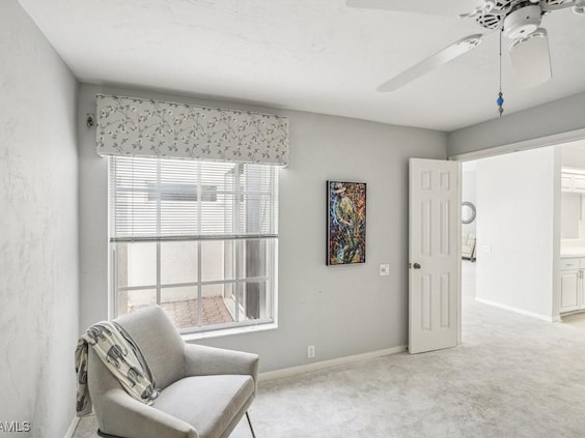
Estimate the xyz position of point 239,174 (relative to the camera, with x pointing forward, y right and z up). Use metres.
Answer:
(3.01, -0.48, 0.40)

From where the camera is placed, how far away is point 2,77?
1377 millimetres

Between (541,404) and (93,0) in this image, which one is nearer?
(93,0)

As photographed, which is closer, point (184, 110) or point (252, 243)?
point (184, 110)

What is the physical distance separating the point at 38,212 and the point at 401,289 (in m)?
3.27

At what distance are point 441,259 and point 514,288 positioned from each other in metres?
2.34

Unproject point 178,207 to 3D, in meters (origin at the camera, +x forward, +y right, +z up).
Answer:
(2.81, -0.95, 0.10)

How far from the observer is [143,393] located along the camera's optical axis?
1842 mm

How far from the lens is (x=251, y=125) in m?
2.89

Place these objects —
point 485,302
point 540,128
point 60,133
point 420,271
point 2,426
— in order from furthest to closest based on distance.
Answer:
point 485,302, point 420,271, point 540,128, point 60,133, point 2,426

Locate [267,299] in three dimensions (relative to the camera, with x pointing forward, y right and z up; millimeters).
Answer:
(3207, -244, -770)

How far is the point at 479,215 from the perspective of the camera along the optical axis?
578 centimetres

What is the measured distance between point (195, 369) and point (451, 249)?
298 cm

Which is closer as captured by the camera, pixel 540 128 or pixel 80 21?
pixel 80 21

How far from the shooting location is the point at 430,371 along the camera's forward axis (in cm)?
320

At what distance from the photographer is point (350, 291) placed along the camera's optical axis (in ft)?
11.2

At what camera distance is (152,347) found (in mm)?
2101

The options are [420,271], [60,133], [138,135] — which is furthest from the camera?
[420,271]

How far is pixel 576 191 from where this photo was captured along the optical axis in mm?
5322

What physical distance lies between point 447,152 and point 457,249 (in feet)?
3.70

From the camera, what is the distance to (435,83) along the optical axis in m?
2.53

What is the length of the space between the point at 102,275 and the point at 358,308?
236cm

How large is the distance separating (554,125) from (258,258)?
9.22 feet
